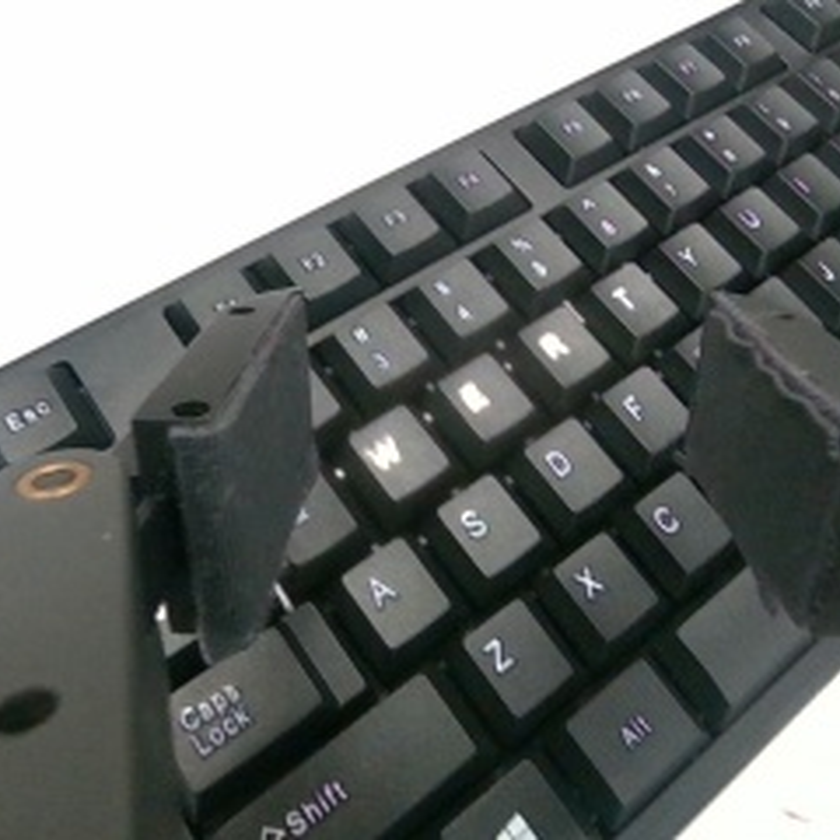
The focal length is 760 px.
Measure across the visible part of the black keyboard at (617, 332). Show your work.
Actual size ≈ 13.0 cm
Edge pixels: (510, 117), (804, 705)
Size in the image = sqrt((804 - 510)^2 + (705 - 117)^2) = 657 px
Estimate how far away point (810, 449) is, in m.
0.081
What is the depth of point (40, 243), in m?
0.161
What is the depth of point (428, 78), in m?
0.199
